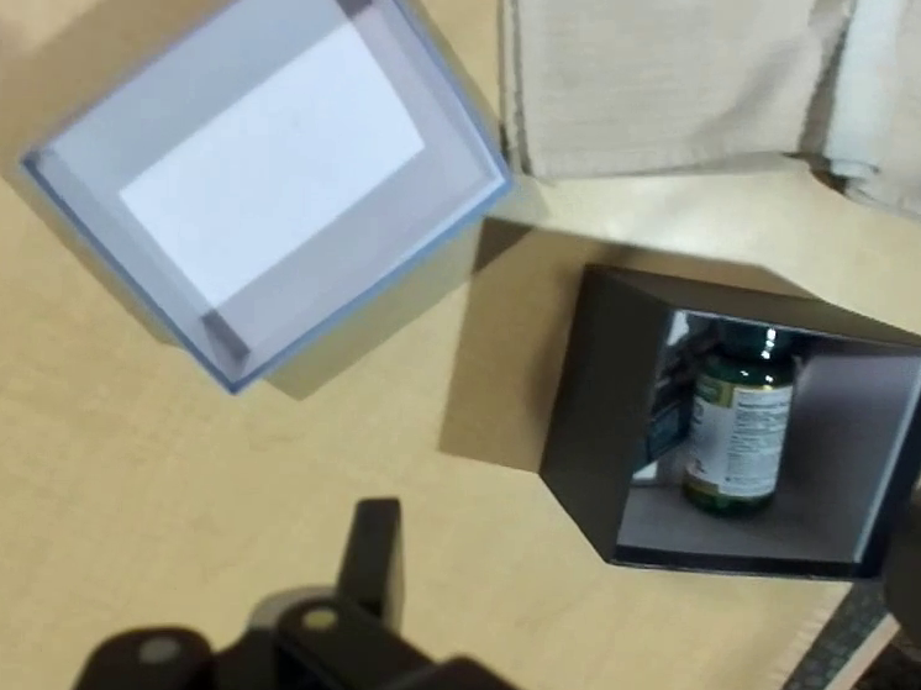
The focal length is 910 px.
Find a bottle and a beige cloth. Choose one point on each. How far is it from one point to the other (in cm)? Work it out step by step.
Bottle: at (748, 368), depth ≈ 47.2 cm
Beige cloth: at (874, 88), depth ≈ 43.5 cm
Difference across the image ≈ 14.0 cm
Depth difference = 47.2 - 43.5 = 3.7 cm
Total distance = √(difference across the image² + depth difference²) = √(14.0² + 3.7²) = 14.5 cm
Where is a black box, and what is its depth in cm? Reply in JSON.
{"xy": [874, 384], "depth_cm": 47.7}
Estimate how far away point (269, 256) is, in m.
0.434
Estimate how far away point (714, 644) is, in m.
0.596
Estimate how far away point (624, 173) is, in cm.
45.3
